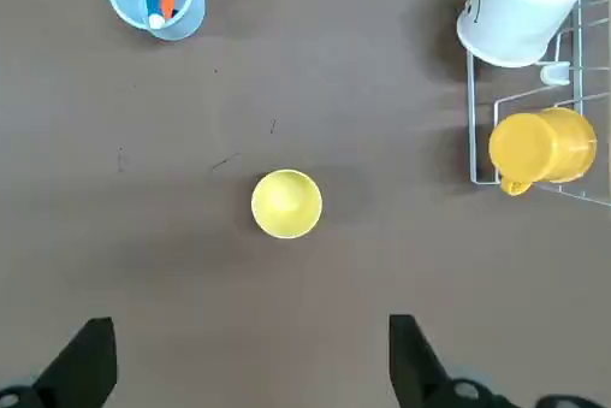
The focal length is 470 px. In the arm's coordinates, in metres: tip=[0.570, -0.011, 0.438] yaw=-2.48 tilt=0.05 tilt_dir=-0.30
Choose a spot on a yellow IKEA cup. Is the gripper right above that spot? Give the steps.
Yellow IKEA cup: pixel (546, 146)
Going straight down, the gripper lands at: (284, 175)
Error right in the picture: about 0.239 m
Error up in the picture: about 0.040 m
Picture right, in the arm's axes = (cos(yaw), sin(yaw)) = (cos(-2.48), sin(-2.48)) = (-0.789, -0.614)
Picture up, in the arm's axes = (-sin(yaw), cos(yaw)) = (0.614, -0.789)
Move = error right * picture right + error up * picture up = 0.239 * (-0.789, -0.614) + 0.040 * (0.614, -0.789) = (-0.164, -0.178) m
Goal = tip + move = (0.570, -0.011) + (-0.164, -0.178) = (0.406, -0.189) m
Length of the move = sqrt((-0.164)^2 + (-0.178)^2) = 0.242 m
Lined up (within 0.02 m)? 0.242 >= 0.02, so no
